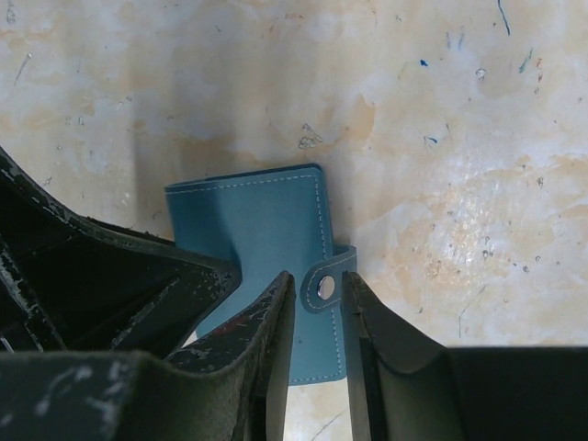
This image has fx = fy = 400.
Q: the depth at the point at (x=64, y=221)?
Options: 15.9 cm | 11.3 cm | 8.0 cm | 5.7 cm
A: 11.3 cm
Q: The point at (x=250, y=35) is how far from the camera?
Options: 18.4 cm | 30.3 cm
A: 18.4 cm
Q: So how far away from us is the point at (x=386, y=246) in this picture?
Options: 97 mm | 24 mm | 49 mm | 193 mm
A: 193 mm
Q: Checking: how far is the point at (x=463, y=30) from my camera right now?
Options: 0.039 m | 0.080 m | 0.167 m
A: 0.167 m
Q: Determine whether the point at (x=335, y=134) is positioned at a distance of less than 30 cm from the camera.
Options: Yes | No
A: Yes
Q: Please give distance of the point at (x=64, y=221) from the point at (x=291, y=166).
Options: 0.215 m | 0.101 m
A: 0.101 m
